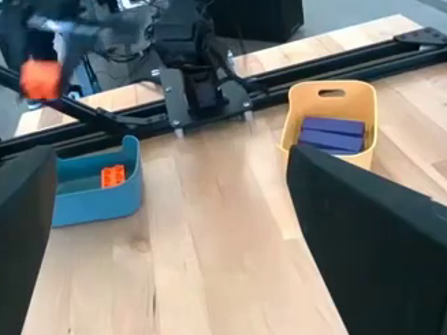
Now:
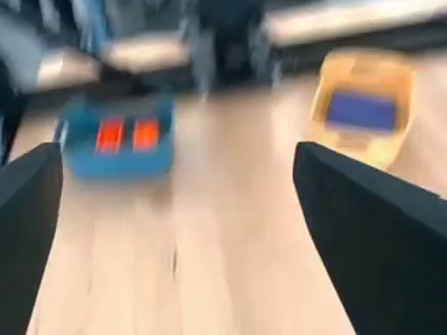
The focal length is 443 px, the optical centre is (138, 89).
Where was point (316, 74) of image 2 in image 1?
[284, 104]
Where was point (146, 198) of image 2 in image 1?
[124, 239]
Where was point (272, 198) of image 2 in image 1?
[249, 229]
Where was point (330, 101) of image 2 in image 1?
[299, 129]
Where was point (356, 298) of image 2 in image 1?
on the gripper
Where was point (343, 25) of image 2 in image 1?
[309, 56]
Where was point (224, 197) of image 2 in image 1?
[201, 232]
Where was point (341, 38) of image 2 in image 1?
[307, 69]
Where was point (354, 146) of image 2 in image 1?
hidden
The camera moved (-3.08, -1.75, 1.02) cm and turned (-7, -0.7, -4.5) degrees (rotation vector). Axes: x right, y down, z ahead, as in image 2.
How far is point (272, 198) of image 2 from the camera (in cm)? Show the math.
Same point in image 1: (249, 229)
Lens distortion: small
Corrected for the turn = (249, 229) rotated by (7, 0.7, 4.5) degrees = (242, 180)
Disparity in x = 242 - 272 = -30 px
Pixels from centre = 242 - 138 = 104 px
Depth = (focal length * move right - pixels from centre * move ahead) / disparity = (443 * (-3.08) - 104 * 1.02) / (-30) = (-1364.44 - 106.08) / (-30) = -1470.52 / (-30) = 49.0 cm
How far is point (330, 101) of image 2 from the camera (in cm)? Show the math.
Same point in image 1: (299, 129)
Lens distortion: small
Corrected for the turn = (299, 129) rotated by (7, 0.7, 4.5) degrees = (303, 88)
Disparity in x = 303 - 330 = -27 px
Pixels from centre = 303 - 138 = 165 px
Depth = (focal length * move right - pixels from centre * move ahead) / disparity = (443 * (-3.08) - 165 * 1.02) / (-27) = (-1364.44 - 168.3) / (-27) = -1532.74 / (-27) = 56.8 cm
